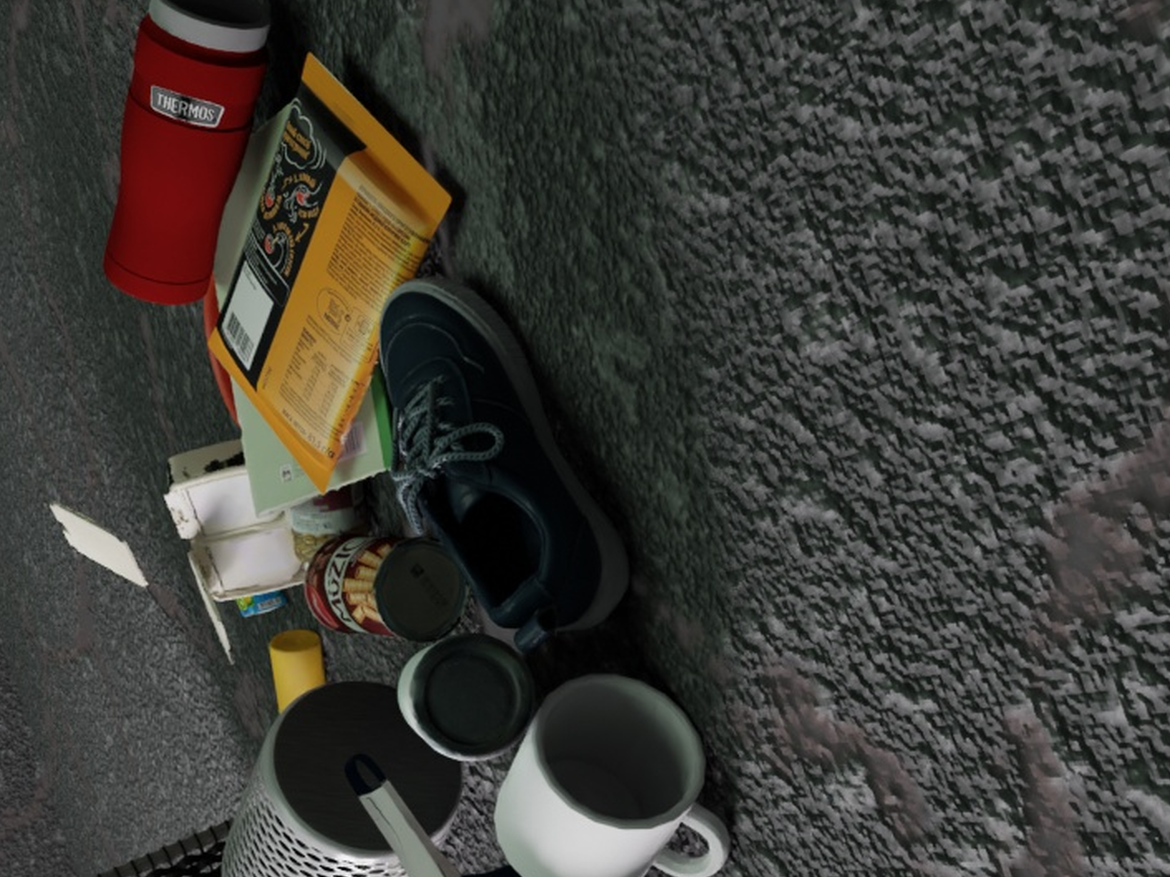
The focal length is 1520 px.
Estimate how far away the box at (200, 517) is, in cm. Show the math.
Edge pixels: (51, 505), (234, 660)
Physical size across the line of sight ≈ 18.0 cm
Size in pixels = √((234 − 51)² + (660 − 505)²) = 240 px
Distance from the camera = focal length × physical size / size in pixels = 1520 × 18.0 / 240 = 114.0 cm
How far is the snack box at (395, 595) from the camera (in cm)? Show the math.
Edge pixels: (304, 584), (468, 593)
Physical size across the line of sight ≈ 11.1 cm
Size in pixels = √((468 − 304)² + (593 − 584)²) = 164 px
Distance from the camera = focal length × physical size / size in pixels = 1520 × 11.1 / 164 = 102.9 cm
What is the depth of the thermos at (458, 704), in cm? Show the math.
Edge pixels: (397, 697), (535, 697)
Physical size across the line of sight ≈ 8.0 cm
Size in pixels = 535 − 397 = 138 px
Distance from the camera = focal length × physical size / size in pixels = 1520 × 8.0 / 138 = 88.1 cm
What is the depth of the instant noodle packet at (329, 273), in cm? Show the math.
Edge pixels: (307, 57), (321, 492)
Physical size across the line of sight ≈ 27.2 cm
Size in pixels = √((321 − 307)² + (492 − 57)²) = 435 px
Distance from the camera = focal length × physical size / size in pixels = 1520 × 27.2 / 435 = 95.0 cm
